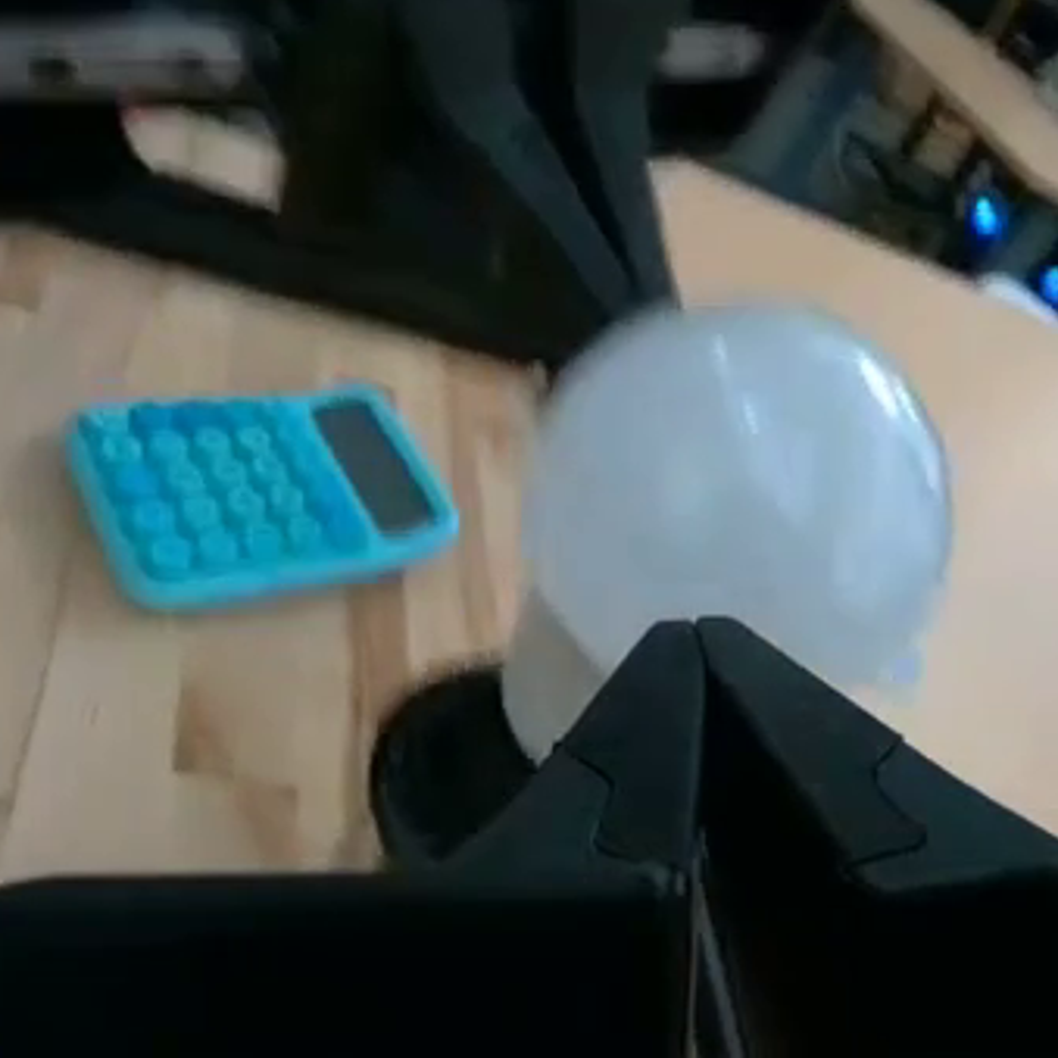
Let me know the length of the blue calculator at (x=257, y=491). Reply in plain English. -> It comes to about 16 cm.
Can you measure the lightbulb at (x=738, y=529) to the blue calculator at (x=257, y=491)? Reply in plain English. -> Around 36 cm.
